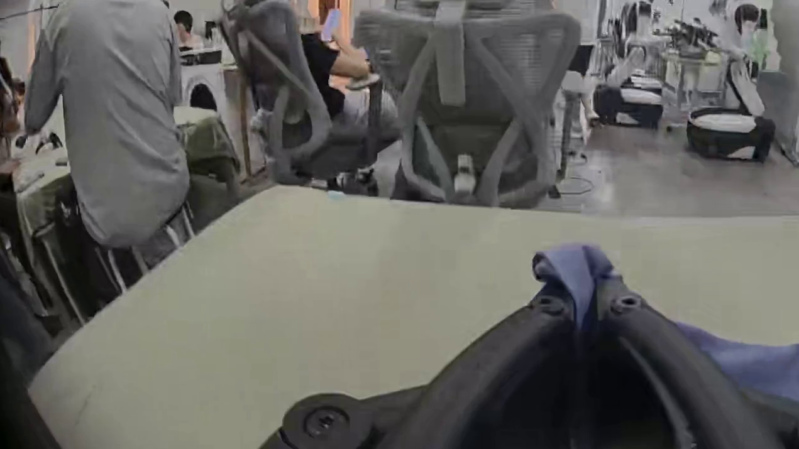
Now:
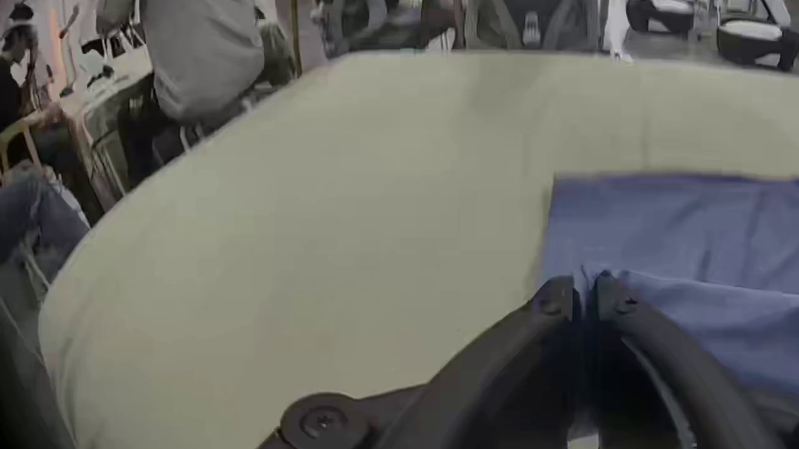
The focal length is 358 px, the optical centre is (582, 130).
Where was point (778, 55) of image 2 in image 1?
[753, 148]
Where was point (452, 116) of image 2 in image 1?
[359, 338]
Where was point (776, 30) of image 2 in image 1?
[749, 121]
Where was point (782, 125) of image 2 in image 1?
[776, 326]
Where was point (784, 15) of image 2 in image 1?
[757, 104]
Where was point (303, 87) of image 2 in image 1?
[214, 236]
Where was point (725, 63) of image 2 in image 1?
[696, 158]
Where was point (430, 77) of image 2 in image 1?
[345, 249]
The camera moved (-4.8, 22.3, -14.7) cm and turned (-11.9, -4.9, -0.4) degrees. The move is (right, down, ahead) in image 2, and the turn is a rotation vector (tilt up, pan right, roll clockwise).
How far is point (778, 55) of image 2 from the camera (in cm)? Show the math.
Same point in image 1: (753, 148)
Lens distortion: too large to triangulate
Depth ≈ 260.7 cm
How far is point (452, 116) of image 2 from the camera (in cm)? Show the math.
Same point in image 1: (359, 338)
Lens distortion: too large to triangulate
Depth ≈ 60.0 cm
